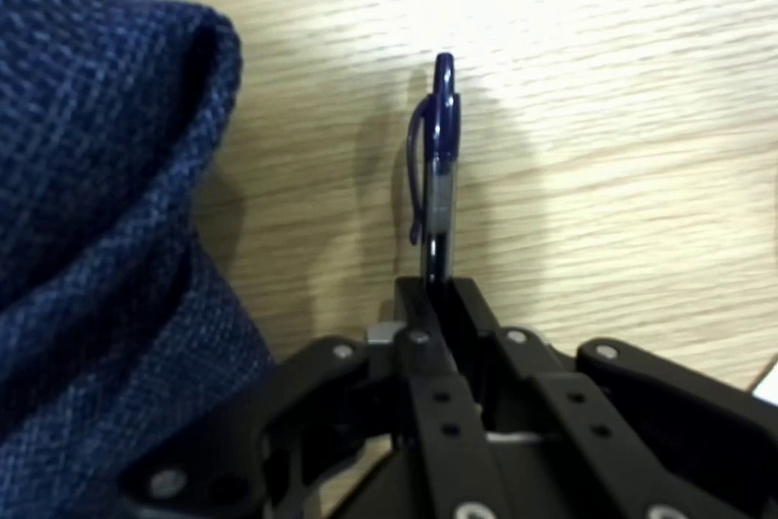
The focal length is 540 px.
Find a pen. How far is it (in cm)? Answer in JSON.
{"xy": [442, 135], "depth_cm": 14.7}
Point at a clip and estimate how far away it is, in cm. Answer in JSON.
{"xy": [411, 163], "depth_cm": 16.9}
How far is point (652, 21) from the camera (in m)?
0.17
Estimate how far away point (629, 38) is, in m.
0.17
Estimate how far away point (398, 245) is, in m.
0.18
